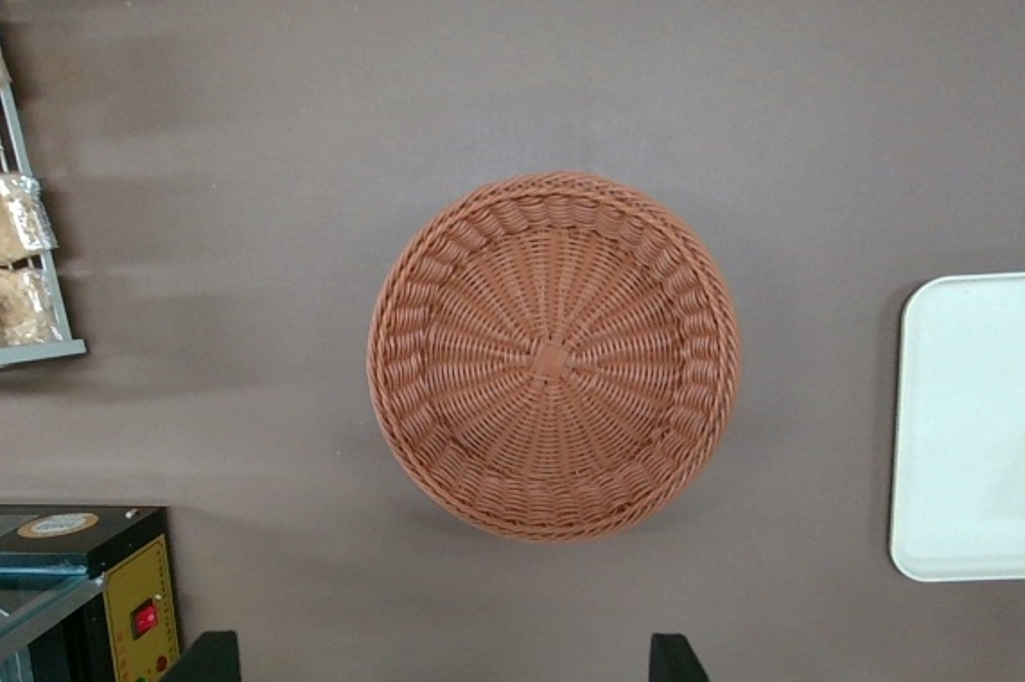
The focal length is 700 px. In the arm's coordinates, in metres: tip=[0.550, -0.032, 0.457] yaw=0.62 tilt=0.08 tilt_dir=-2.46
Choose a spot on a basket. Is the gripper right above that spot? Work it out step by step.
Basket: pixel (551, 356)
Spot straight below the gripper: (526, 393)
Gap right in the image ≈ 0.022 m
Gap up in the image ≈ 0.031 m
Image right, in the arm's axes = (cos(yaw), sin(yaw)) = (cos(0.62), sin(0.62)) = (0.814, 0.581)
Image up, in the arm's axes = (-sin(yaw), cos(yaw)) = (-0.581, 0.814)
Move = gap right · image right + gap up · image up = 0.022 · (0.814, 0.581) + 0.031 · (-0.581, 0.814) = (0.000, 0.038) m
New position = tip + move = (0.550, -0.032) + (0.000, 0.038) = (0.550, 0.006) m
Distance to move = √(0.000² + 0.038²) = 0.038 m
Lined up (within 0.02 m)? 0.038 ≥ 0.02, so no
